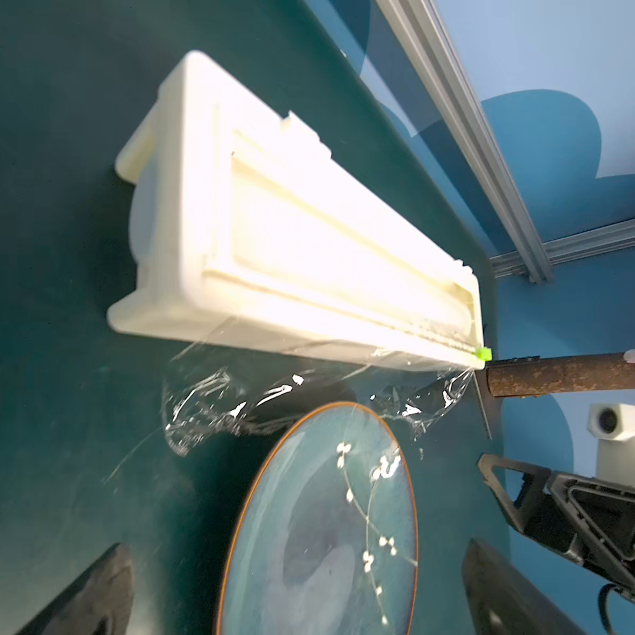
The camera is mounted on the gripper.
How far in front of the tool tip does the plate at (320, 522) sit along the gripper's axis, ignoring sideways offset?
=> 10.6 cm
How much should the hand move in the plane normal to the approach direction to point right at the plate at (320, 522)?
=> 1.4 cm to the right, then 14.0 cm down
